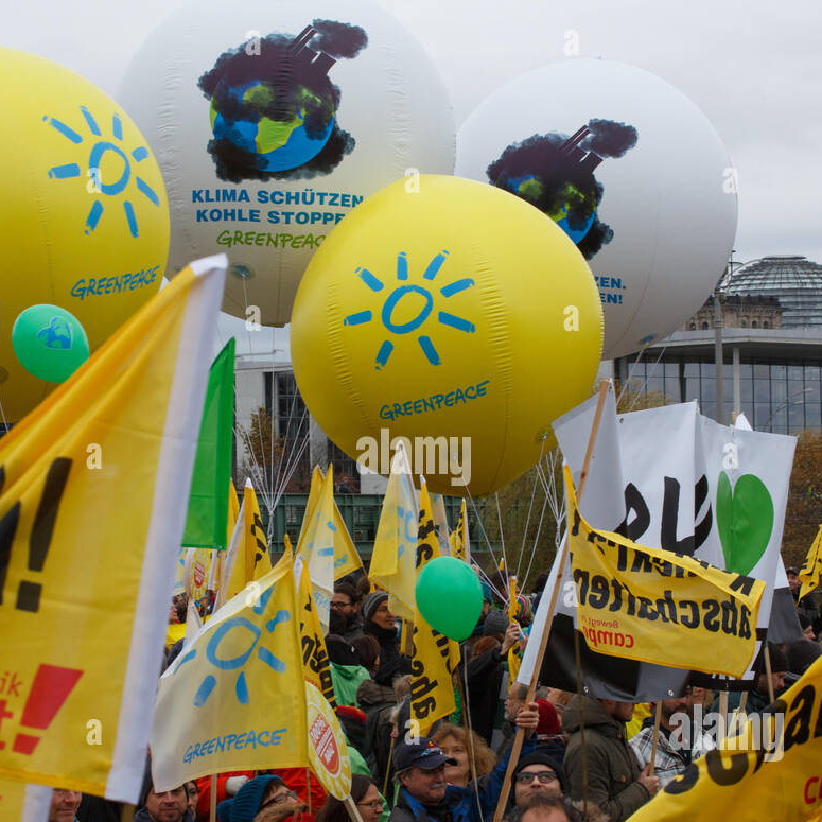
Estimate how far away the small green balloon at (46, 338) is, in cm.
523.4
